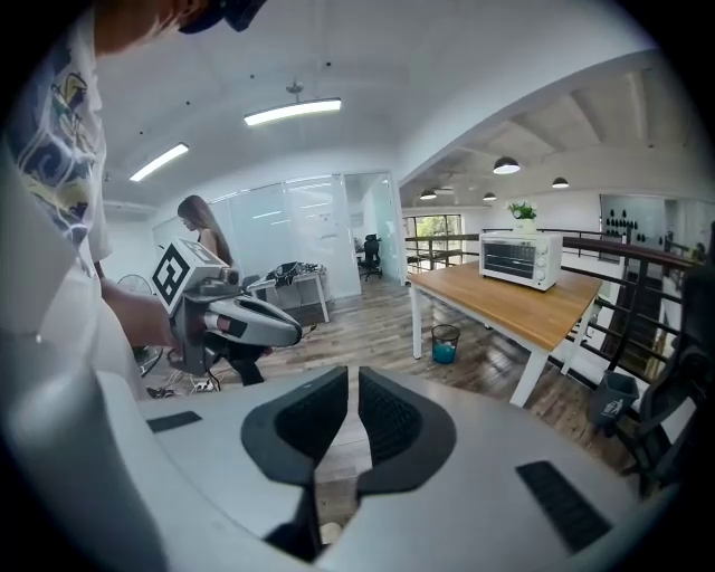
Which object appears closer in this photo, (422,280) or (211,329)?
(211,329)

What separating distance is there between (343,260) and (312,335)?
1694mm

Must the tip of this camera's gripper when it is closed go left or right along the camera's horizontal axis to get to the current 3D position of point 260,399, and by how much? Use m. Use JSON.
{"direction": "left", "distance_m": 0.036}

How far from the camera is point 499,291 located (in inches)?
27.78

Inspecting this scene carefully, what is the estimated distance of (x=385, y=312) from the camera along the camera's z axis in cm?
253.5

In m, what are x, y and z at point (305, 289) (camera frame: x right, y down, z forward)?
(-0.987, 0.147, 3.107)

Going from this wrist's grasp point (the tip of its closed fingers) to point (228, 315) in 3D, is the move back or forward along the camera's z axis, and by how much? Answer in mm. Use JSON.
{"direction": "forward", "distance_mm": 45}

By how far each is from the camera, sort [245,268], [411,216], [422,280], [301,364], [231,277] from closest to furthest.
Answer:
1. [231,277]
2. [422,280]
3. [301,364]
4. [245,268]
5. [411,216]

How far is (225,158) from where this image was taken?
2309mm

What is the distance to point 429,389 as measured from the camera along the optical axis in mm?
70

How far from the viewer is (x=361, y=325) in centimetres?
224.8

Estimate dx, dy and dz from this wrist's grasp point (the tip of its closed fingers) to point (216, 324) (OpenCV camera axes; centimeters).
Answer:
(-14.8, -0.7, 4.2)

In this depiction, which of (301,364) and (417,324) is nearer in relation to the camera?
(417,324)

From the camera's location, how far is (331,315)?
8.899ft

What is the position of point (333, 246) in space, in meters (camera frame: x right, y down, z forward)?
(-0.474, -0.707, 3.245)

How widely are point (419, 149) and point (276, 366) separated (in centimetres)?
369.8

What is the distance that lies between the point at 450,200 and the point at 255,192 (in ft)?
19.511

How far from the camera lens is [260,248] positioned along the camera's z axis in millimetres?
2934

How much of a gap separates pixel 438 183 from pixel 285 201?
4985mm

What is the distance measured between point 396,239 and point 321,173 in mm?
2007

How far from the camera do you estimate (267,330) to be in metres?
0.162

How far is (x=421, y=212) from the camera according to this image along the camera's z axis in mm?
5350

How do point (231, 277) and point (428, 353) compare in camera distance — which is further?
point (428, 353)

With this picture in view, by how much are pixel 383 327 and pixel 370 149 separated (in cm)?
335.0

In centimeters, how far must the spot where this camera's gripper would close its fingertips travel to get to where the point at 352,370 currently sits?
156.3

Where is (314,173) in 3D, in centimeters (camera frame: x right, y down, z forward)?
(-81.3, -205.1, 280.2)

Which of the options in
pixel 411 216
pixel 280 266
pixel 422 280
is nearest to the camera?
pixel 422 280
